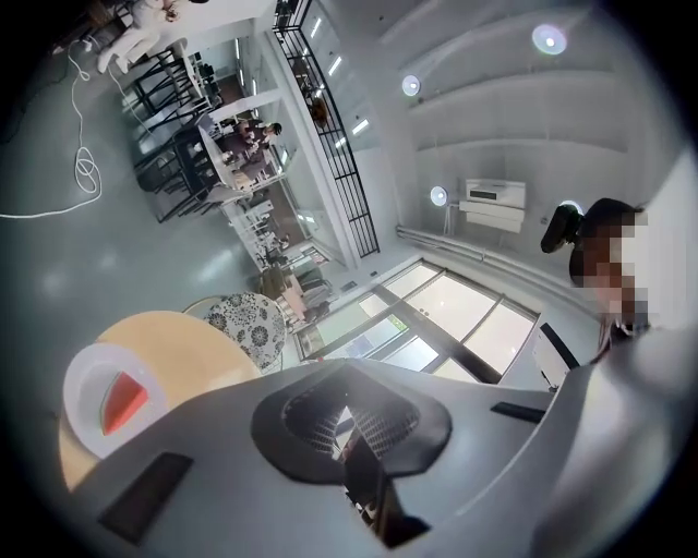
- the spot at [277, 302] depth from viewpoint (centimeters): 277.1
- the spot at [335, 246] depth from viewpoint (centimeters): 480.3
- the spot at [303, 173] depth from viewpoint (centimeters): 393.2
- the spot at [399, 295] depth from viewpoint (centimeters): 391.0
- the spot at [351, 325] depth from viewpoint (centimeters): 367.2
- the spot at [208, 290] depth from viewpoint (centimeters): 148.8
